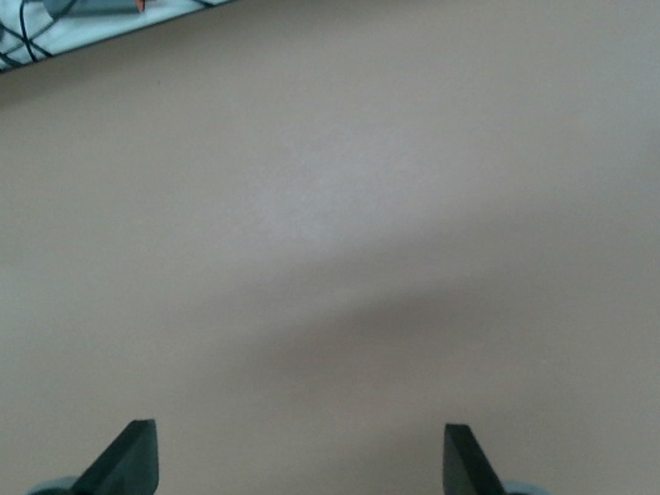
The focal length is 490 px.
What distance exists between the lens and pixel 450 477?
5.45 inches

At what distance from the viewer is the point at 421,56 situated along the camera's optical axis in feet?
1.754

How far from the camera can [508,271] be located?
1.768 feet

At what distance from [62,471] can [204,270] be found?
292 millimetres

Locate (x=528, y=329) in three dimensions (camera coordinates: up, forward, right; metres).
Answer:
(-0.092, 0.540, 0.222)

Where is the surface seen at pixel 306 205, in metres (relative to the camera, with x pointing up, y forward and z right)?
(0.046, 0.544, -0.026)

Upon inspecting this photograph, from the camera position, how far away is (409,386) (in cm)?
54.5

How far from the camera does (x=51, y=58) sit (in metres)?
0.545

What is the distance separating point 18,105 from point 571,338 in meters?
0.673

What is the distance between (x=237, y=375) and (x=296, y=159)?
0.831ft

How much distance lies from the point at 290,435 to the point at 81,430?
0.244 m

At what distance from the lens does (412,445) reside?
546mm

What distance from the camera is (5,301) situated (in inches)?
22.01

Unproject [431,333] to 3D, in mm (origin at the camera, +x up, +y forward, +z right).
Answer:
(-96, 543, 114)

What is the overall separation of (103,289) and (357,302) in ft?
0.946

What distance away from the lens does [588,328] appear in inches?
21.15

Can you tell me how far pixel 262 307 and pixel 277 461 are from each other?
17.8 centimetres

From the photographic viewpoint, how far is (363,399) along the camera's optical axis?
0.547 m
